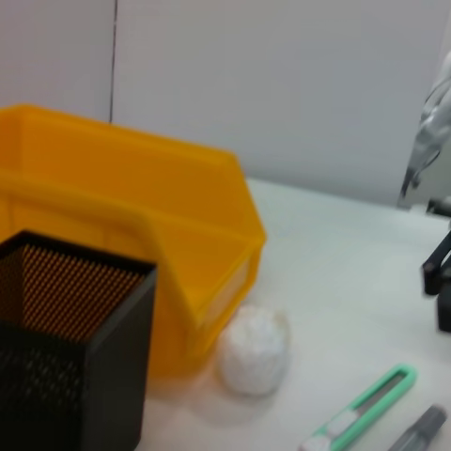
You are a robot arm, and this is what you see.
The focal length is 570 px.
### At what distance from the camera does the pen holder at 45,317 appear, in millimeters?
I'd estimate 296 millimeters.

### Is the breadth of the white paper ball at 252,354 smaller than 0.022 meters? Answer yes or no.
No.

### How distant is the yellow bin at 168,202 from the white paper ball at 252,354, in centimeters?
Roughly 14.8 centimeters in a straight line.

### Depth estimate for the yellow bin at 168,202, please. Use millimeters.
Depth: 437 millimeters.

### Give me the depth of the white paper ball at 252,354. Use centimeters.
About 34.1 centimeters from the camera.

